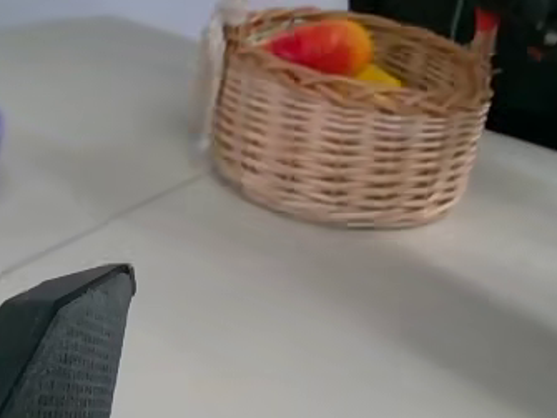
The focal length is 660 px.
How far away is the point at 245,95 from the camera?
0.43 meters

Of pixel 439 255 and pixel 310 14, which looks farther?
pixel 310 14

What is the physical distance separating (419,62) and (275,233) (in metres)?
0.23

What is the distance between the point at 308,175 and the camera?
0.43m

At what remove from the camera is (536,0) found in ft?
1.34

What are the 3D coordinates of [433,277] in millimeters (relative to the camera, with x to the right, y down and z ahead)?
(94, 41, 394)

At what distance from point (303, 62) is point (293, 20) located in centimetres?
8.6

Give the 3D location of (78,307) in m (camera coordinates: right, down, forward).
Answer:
(-0.024, 0.012, 0.080)

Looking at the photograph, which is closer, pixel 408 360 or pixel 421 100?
pixel 408 360

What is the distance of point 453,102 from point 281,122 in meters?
0.11

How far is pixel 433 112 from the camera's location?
42.0 centimetres

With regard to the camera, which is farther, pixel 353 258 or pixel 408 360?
pixel 353 258

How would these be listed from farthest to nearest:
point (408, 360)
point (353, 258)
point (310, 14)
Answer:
1. point (310, 14)
2. point (353, 258)
3. point (408, 360)

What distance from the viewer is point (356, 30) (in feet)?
1.66

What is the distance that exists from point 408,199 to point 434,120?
2.15 inches

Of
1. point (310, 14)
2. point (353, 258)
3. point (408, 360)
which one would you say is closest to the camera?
point (408, 360)

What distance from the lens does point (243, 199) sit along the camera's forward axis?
1.489 feet

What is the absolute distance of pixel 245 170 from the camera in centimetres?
45.0

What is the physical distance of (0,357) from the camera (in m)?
0.07

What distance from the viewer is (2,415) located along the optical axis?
6.1cm

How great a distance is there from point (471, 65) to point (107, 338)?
44.9 cm

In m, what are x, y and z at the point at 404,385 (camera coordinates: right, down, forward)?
(0.059, 0.083, 0.303)

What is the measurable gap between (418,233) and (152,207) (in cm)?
17.7
